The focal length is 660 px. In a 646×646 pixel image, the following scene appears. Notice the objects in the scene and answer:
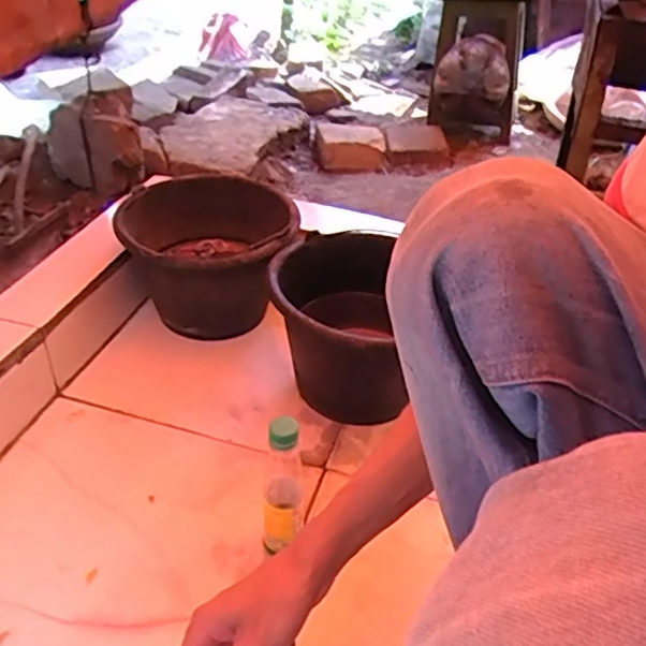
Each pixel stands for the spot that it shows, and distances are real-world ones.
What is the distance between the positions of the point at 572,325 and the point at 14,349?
0.706m

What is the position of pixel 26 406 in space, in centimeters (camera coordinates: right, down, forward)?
(-39.0, 10.9, 87.1)

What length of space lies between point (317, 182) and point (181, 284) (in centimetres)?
112.0

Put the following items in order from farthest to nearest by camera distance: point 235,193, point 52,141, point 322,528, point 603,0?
point 52,141 > point 603,0 > point 235,193 > point 322,528

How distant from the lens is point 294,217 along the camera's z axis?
3.284ft

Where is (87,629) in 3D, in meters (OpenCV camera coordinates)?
(-0.233, 0.303, 0.655)

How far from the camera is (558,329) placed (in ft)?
1.005

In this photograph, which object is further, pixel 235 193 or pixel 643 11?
pixel 643 11

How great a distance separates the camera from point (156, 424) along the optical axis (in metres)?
0.897

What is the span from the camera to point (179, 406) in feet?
3.047

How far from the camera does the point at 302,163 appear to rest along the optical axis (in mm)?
2222

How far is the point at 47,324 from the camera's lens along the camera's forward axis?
2.811 feet

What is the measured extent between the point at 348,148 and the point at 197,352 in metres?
1.389

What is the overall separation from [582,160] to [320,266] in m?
0.743

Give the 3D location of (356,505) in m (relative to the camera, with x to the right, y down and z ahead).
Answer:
(0.025, 0.133, 0.481)

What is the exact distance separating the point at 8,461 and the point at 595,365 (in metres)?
0.734

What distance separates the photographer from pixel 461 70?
2.271m

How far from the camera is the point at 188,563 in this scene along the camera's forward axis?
72.4cm

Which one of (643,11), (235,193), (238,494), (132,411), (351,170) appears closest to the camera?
(238,494)

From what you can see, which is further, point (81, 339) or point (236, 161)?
point (236, 161)

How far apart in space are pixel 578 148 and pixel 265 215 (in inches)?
27.32

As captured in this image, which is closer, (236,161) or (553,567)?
(553,567)

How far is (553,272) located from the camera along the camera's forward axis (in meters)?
0.301
